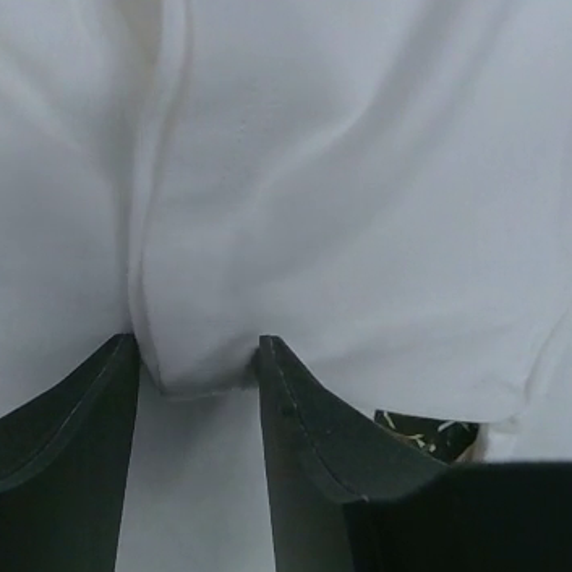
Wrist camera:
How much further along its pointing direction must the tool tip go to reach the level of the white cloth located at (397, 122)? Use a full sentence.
Depth-wise, along the approach, the white cloth located at (397, 122) lies in front of the fingers by 3.4 cm.
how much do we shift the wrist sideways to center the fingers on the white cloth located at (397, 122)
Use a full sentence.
The horizontal offset in the image from the tool tip to the white cloth located at (397, 122) is 4.5 cm right.
